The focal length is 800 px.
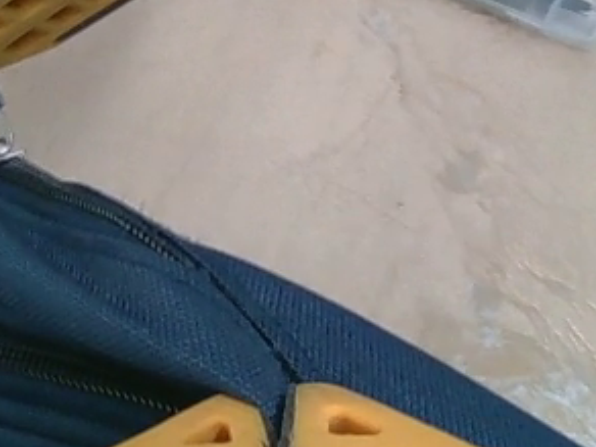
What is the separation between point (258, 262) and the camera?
1.022ft

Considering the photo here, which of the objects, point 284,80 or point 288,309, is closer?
point 288,309

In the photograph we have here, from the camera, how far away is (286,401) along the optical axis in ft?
0.288

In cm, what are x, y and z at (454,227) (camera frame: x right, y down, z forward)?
(6.0, 0.1, 31.3)

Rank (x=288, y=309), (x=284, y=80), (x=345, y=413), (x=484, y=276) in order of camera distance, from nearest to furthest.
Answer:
(x=345, y=413) → (x=288, y=309) → (x=484, y=276) → (x=284, y=80)

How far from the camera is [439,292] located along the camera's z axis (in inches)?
11.76

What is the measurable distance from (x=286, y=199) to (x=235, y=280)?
19.8 centimetres

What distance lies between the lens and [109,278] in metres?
0.130

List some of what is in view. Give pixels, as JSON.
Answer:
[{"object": "bag", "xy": [39, 325]}]

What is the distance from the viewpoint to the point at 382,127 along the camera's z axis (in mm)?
342

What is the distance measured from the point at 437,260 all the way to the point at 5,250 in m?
0.200

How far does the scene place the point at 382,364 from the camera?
0.380 feet

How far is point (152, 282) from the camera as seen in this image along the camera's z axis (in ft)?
0.421

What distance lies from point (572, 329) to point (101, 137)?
0.209 meters

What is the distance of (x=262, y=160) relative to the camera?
337mm

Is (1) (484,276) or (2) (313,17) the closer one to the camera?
(1) (484,276)

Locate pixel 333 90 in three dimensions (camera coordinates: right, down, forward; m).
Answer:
(0.016, -0.060, 0.356)
